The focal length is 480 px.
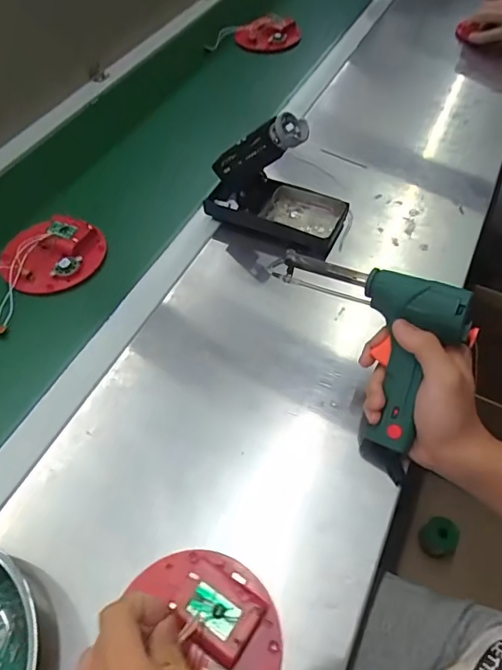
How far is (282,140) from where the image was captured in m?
0.528

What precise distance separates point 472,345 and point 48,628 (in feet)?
1.298

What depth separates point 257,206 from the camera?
0.626 m

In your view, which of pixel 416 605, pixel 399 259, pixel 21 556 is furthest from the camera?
pixel 399 259

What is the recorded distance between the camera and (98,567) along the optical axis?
1.252ft

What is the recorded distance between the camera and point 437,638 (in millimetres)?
442

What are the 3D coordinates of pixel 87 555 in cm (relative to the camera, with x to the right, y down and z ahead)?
(-13.3, 17.8, 38.7)

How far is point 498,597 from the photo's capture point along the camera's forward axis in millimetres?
998

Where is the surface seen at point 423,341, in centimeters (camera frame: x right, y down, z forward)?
(13.8, 0.5, 38.1)

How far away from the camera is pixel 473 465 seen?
14.88 inches

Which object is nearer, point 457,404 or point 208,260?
point 457,404

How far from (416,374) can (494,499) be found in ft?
0.392

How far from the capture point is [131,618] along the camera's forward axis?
27.7 centimetres

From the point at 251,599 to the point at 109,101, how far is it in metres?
1.329

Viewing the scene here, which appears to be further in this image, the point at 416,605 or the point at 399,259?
the point at 399,259

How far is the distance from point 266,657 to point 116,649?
0.400 feet

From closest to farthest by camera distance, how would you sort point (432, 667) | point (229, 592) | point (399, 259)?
1. point (229, 592)
2. point (432, 667)
3. point (399, 259)

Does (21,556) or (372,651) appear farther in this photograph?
(372,651)

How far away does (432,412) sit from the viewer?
36.9 cm

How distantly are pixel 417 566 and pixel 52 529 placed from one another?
0.911 m

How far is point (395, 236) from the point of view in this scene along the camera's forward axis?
23.67 inches

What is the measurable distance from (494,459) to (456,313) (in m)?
0.121

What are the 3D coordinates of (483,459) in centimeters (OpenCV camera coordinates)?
(18.5, 9.8, 37.6)
